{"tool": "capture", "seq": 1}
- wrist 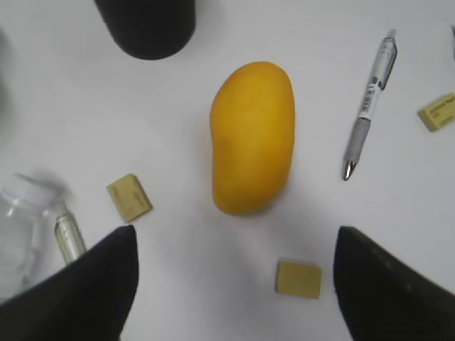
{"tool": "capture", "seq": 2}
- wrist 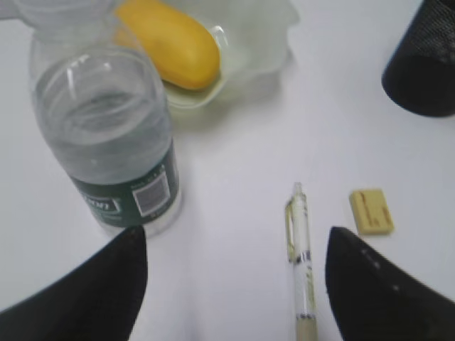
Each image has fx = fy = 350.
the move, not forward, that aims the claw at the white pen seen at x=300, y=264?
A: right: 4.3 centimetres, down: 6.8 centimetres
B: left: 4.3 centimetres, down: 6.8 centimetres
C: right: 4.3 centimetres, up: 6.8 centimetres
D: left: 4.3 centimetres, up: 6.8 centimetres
A
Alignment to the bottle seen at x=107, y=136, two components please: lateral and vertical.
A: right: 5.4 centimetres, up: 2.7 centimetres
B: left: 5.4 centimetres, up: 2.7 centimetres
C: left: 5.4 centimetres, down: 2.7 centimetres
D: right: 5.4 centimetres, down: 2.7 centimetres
B
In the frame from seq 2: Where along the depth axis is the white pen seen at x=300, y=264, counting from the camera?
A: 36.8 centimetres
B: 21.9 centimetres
B
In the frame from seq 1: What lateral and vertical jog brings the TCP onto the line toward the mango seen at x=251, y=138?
right: 1.3 centimetres, up: 0.0 centimetres
